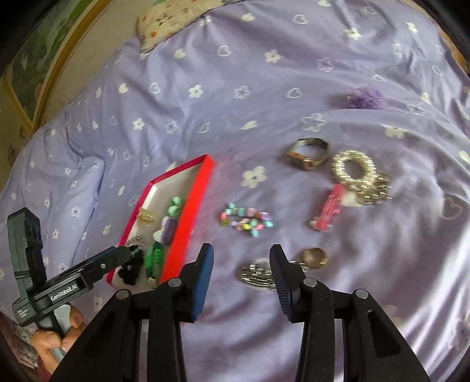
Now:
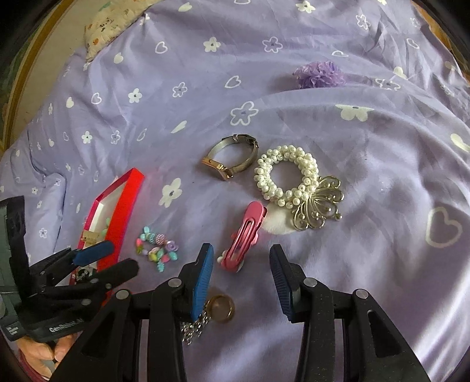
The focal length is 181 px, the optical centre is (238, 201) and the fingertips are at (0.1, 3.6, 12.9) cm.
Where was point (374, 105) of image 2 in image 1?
[407, 127]
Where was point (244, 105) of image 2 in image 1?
[313, 115]
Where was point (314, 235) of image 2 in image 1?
[374, 207]
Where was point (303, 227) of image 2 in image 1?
[367, 203]
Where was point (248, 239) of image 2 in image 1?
[333, 209]
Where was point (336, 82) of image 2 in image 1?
[380, 106]
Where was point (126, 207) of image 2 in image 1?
[199, 188]
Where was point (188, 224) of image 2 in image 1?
[279, 200]
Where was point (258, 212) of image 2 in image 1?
[339, 193]
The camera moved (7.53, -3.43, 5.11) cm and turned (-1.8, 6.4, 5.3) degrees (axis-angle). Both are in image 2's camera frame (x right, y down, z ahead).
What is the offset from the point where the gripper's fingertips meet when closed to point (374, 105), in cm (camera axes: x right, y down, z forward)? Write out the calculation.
In image 1: (407, 127)
Lens distortion: too large to triangulate
Estimated depth ≈ 13.8 cm
Right of the camera ≈ 15.4 cm
Down from the camera ≈ -10.7 cm
From the fingertips = (right, down, depth) - fingertips = (15.4, -10.7, 13.8) - (0.1, 3.6, 12.9) = (15.3, -14.3, 0.9) cm
Would the fingertips close on that exact spot? no
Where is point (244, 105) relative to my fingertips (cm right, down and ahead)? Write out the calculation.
In image 1: (313, 115)
Lens distortion: too large to triangulate
Estimated depth ≈ 22.5 cm
Right of the camera ≈ 0.8 cm
Down from the camera ≈ -13.2 cm
From the fingertips = (right, down, depth) - fingertips = (0.8, -13.2, 22.5) - (0.1, 3.6, 12.9) = (0.7, -16.8, 9.6) cm
Would the fingertips close on that exact spot? no
